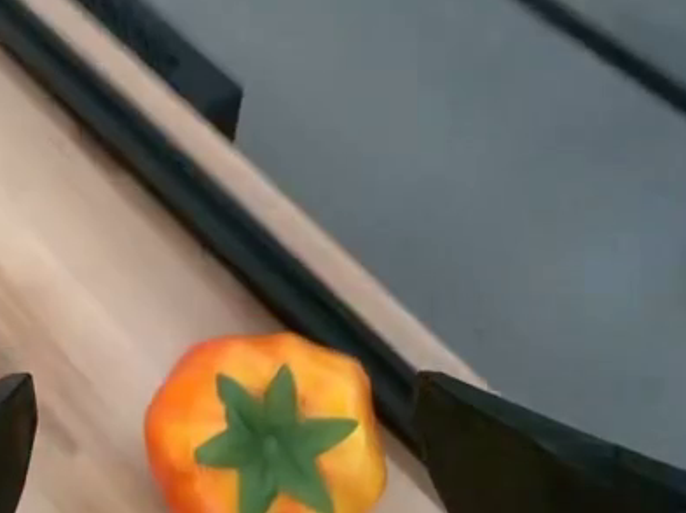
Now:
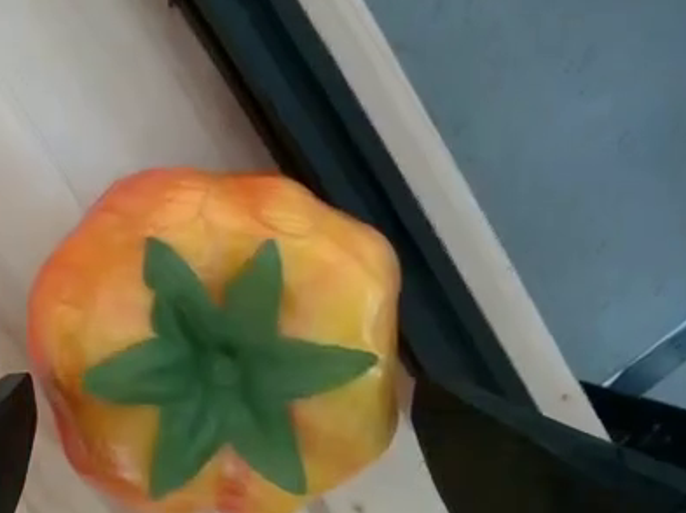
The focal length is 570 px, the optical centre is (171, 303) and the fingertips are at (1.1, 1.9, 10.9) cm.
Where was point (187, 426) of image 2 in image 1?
[256, 481]
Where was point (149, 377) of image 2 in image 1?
[229, 452]
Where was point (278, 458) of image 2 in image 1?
[314, 494]
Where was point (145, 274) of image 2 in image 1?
[218, 394]
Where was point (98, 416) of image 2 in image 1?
[202, 482]
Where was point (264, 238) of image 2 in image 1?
[281, 365]
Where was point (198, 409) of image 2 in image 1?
[261, 469]
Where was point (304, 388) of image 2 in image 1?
[322, 446]
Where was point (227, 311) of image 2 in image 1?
[268, 409]
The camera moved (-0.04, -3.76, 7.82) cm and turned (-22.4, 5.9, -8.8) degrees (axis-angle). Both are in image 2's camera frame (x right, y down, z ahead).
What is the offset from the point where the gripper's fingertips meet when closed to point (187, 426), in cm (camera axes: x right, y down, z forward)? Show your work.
In image 1: (256, 481)
Lens distortion: small
Corrected for the turn = (256, 481) rotated by (22.4, -5.9, 8.8) degrees = (184, 259)
Disparity in y = 259 − 426 = -167 px
Pixels from centre = 259 − 303 = -44 px
Depth = (focal length × move down − pixels from centre × move ahead) ÷ disparity = (570 × (-3.76) − (-44) × 7.82) ÷ (-167) = (-2143.2 − (-344.08)) ÷ (-167) = -1799.12 ÷ (-167) = 10.8 cm
Right of the camera = (x − centre x) × depth ÷ focal length = (187 − 171) × 10.8 ÷ 570 = 0.3 cm
Down from the camera = (y − centre y) × depth ÷ focal length = (426 − 303) × 10.8 ÷ 570 = 2.3 cm
From the fingertips = (right, down, depth) − fingertips = (0.3, 2.3, 10.8) − (1.1, 1.9, 10.9) = (-0.8, 0.4, -0.1) cm
Between the fingers? yes
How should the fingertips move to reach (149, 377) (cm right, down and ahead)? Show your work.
In image 1: (229, 452)
Lens distortion: small
Corrected for the turn = (229, 452) rotated by (22.4, -5.9, 8.8) degrees = (163, 228)
Disparity in y = 228 − 377 = -149 px
Pixels from centre = 228 − 303 = -75 px
Depth = (focal length × move down − pixels from centre × move ahead) ÷ disparity = (570 × (-3.76) − (-75) × 7.82) ÷ (-149) = (-2143.2 − (-586.5)) ÷ (-149) = -1556.7 ÷ (-149) = 10.4 cm
Right of the camera = (x − centre x) × depth ÷ focal length = (149 − 171) × 10.4 ÷ 570 = -0.4 cm
Down from the camera = (y − centre y) × depth ÷ focal length = (377 − 303) × 10.4 ÷ 570 = 1.4 cm
From the fingertips = (right, down, depth) − fingertips = (-0.4, 1.4, 10.4) − (1.1, 1.9, 10.9) = (-1.5, -0.5, -0.5) cm
Between the fingers? yes
